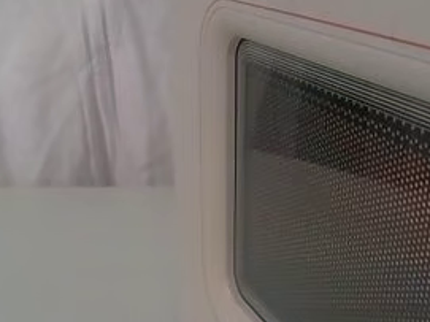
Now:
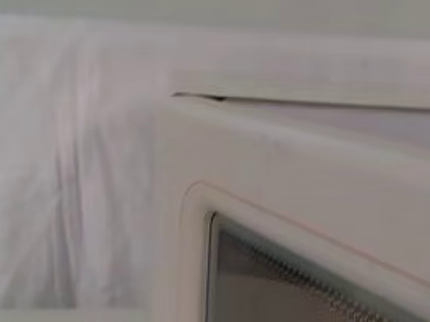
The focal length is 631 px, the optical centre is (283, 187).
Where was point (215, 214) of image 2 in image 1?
[241, 42]
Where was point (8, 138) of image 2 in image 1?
[30, 2]
